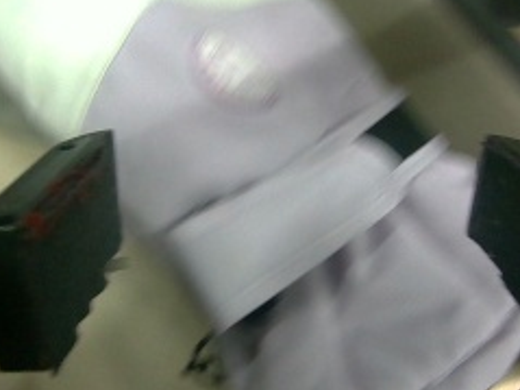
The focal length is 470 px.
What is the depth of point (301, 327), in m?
0.125
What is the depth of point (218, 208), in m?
0.120
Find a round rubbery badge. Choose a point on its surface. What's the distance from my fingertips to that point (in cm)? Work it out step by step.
Where the fingertips would meet: pixel (292, 177), depth: about 11.4 cm
Round rubbery badge: pixel (238, 77), depth: about 14.1 cm
Ahead = object depth - fingertip depth = 14.1 - 11.4 = 2.7 cm
Right of the fingertips: about -1.4 cm
Down from the fingertips: about -2.8 cm
Distance = sqrt(ahead^2 + right^2 + down^2) = sqrt(2.7^2 + (-1.4)^2 + (-2.8)^2) = 4.1 cm
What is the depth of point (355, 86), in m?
0.158
